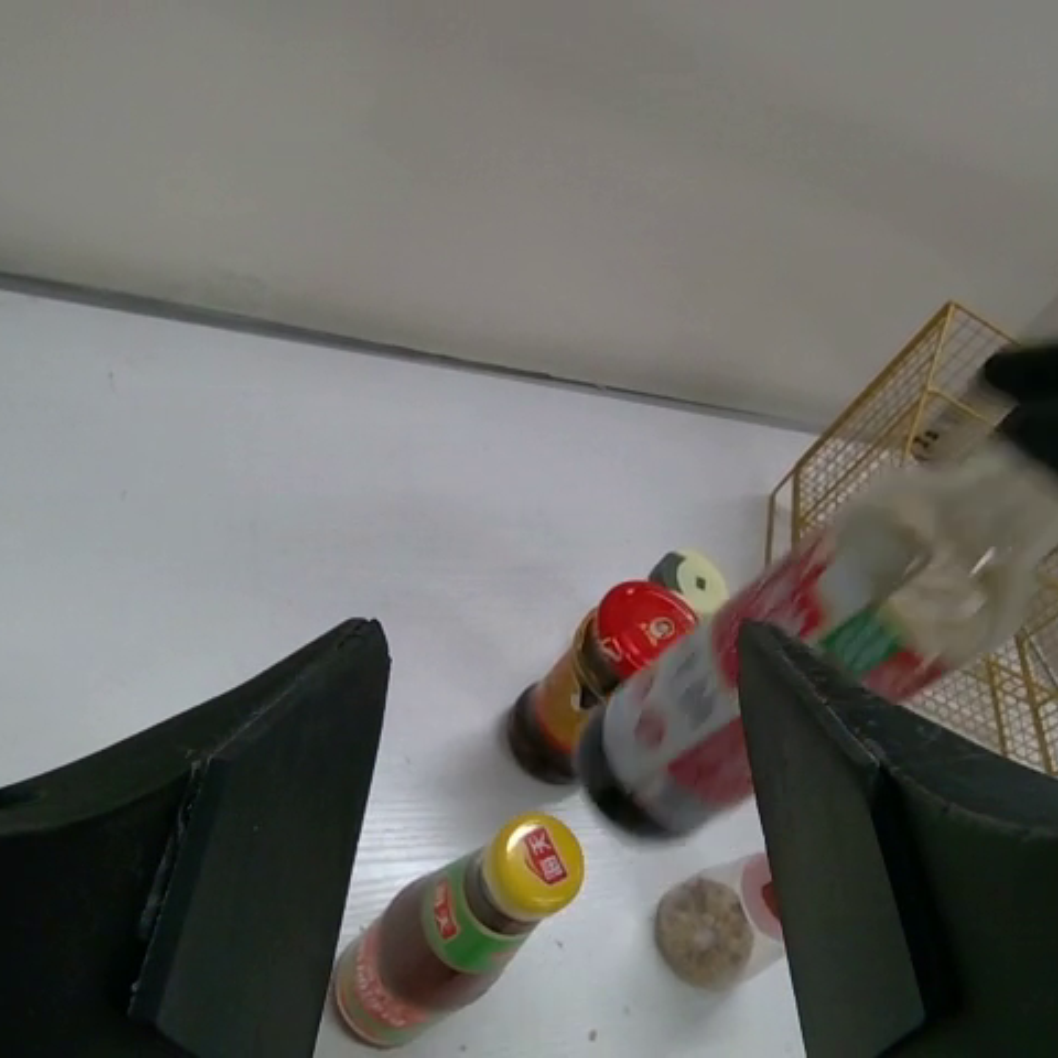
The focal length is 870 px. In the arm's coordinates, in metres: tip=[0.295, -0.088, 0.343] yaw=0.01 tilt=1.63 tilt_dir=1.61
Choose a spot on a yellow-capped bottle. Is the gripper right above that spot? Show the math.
Yellow-capped bottle: pixel (459, 924)
Where the gripper would land: (245, 1050)
Error right in the picture ≈ 0.046 m
Error up in the picture ≈ 0.017 m
Picture right, in the arm's axes = (cos(yaw), sin(yaw)) = (cos(0.01), sin(0.01)) = (1.000, 0.010)
Picture up, in the arm's axes = (-sin(yaw), cos(yaw)) = (-0.010, 1.000)
Move = error right * picture right + error up * picture up = 0.046 * (1.000, 0.010) + 0.017 * (-0.010, 1.000) = (0.046, 0.017) m
New position = tip + move = (0.295, -0.088) + (0.046, 0.017) = (0.341, -0.071) m
Distance to move = sqrt(0.046^2 + 0.017^2) = 0.049 m
Lined up (within 0.02 m)? 0.049 >= 0.02, so no
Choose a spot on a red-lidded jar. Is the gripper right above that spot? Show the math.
Red-lidded jar: pixel (640, 618)
Where the gripper would land: (245, 1050)
Error right in the picture ≈ 0.127 m
Error up in the picture ≈ 0.182 m
Picture right, in the arm's axes = (cos(yaw), sin(yaw)) = (cos(0.01), sin(0.01)) = (1.000, 0.010)
Picture up, in the arm's axes = (-sin(yaw), cos(yaw)) = (-0.010, 1.000)
Move = error right * picture right + error up * picture up = 0.127 * (1.000, 0.010) + 0.182 * (-0.010, 1.000) = (0.125, 0.183) m
New position = tip + move = (0.295, -0.088) + (0.125, 0.183) = (0.420, 0.095) m
Distance to move = sqrt(0.125^2 + 0.183^2) = 0.222 m
Lined up (within 0.02 m)? 0.222 >= 0.02, so no
